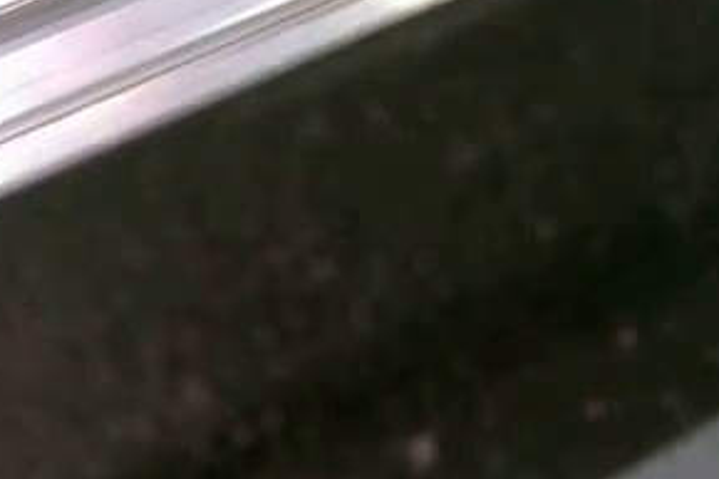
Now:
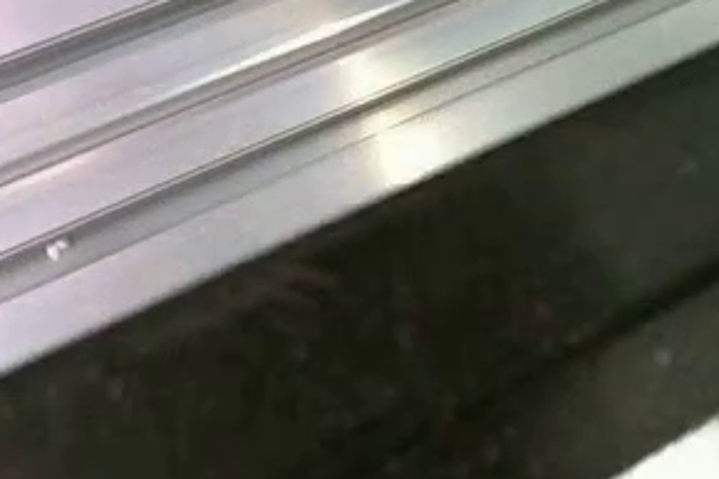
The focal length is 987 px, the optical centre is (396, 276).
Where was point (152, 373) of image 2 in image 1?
on the gripper
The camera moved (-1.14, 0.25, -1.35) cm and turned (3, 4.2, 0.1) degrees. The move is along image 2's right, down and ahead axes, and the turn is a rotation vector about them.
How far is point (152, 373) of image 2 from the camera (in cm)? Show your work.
In image 1: it moves with the camera, so can't triangulate
Depth by eye ≈ 3.3 cm
